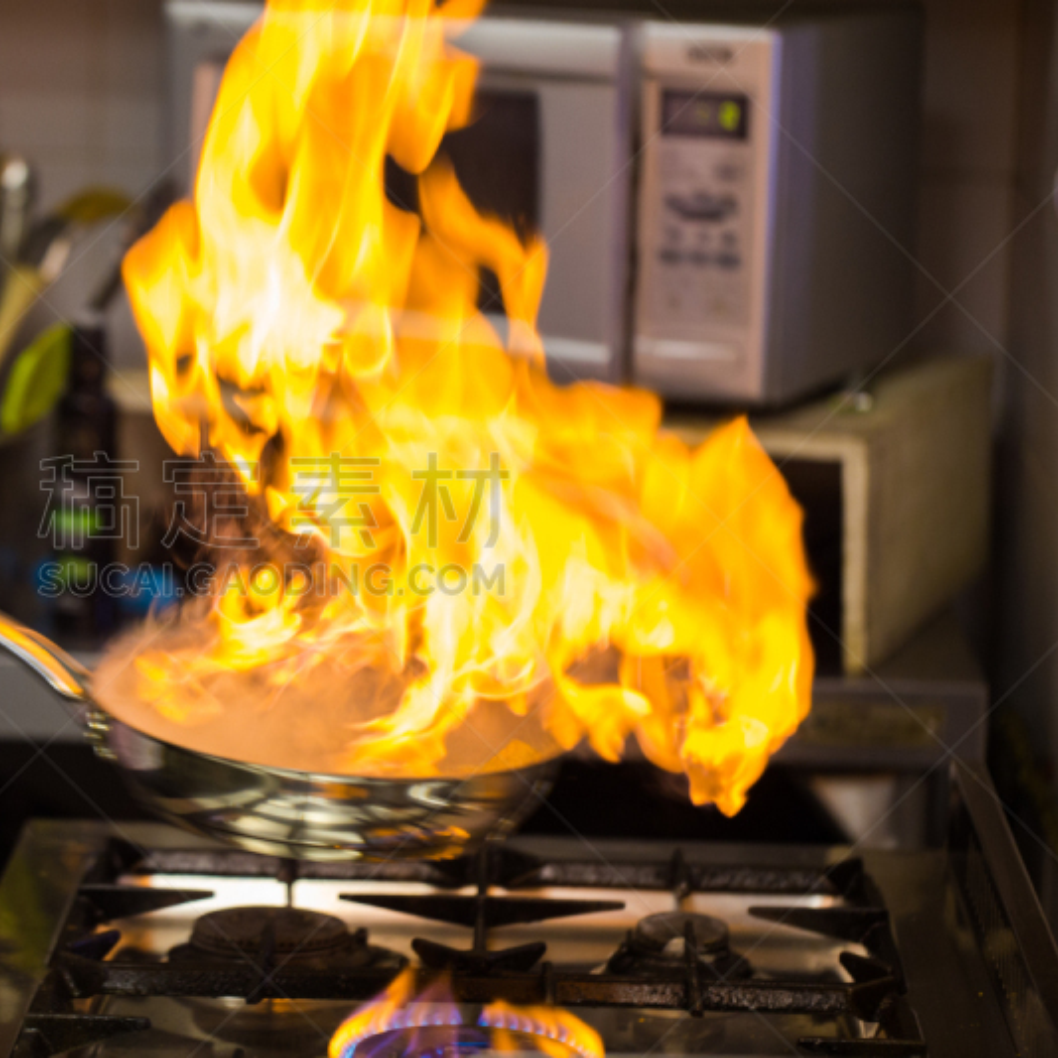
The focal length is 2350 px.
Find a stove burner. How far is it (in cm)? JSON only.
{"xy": [278, 941], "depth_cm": 132.8}
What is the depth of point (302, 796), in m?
1.245
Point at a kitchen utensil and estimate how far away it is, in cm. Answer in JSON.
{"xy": [268, 791], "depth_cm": 125.0}
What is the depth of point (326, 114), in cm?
166.5
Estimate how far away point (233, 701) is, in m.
1.343
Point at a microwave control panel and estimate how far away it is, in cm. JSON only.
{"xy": [703, 211], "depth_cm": 168.6}
